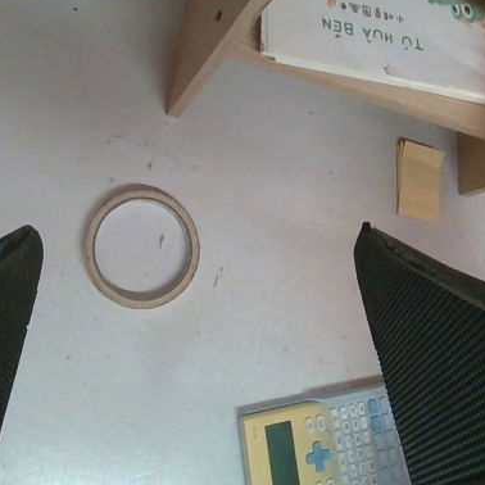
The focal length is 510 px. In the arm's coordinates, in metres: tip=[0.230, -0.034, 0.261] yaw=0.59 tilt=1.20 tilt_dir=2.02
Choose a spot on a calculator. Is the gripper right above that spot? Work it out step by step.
Calculator: at (338, 439)
Spot straight below the gripper: (85, 295)
Offset right in the image ≈ 0.201 m
Offset up in the image ≈ -0.109 m
Image right, in the arm's axes = (cos(yaw), sin(yaw)) = (cos(0.59), sin(0.59)) = (0.831, 0.556)
Image up, in the arm's axes = (-sin(yaw), cos(yaw)) = (-0.556, 0.831)
Move = offset right × image right + offset up × image up = 0.201 × (0.831, 0.556) + (-0.109) × (-0.556, 0.831) = (0.228, 0.021) m
Goal = tip + move = (0.230, -0.034) + (0.228, 0.021) = (0.458, -0.013) m
Length of the move = √(0.228² + 0.021²) = 0.229 m
Lined up (within 0.02 m)? 0.229 ≥ 0.02, so no
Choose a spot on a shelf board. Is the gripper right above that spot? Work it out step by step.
Shelf board: at (468, 118)
Spot straight below the gripper: (85, 295)
Offset right in the image ≈ 0.266 m
Offset up in the image ≈ 0.129 m
Image right, in the arm's axes = (cos(yaw), sin(yaw)) = (cos(0.59), sin(0.59)) = (0.831, 0.556)
Image up, in the arm's axes = (-sin(yaw), cos(yaw)) = (-0.556, 0.831)
Move = offset right × image right + offset up × image up = 0.266 × (0.831, 0.556) + 0.129 × (-0.556, 0.831) = (0.149, 0.255) m
Goal = tip + move = (0.230, -0.034) + (0.149, 0.255) = (0.379, 0.221) m
Length of the move = √(0.149² + 0.255²) = 0.295 m
Lined up (within 0.02 m)? 0.295 ≥ 0.02, so no
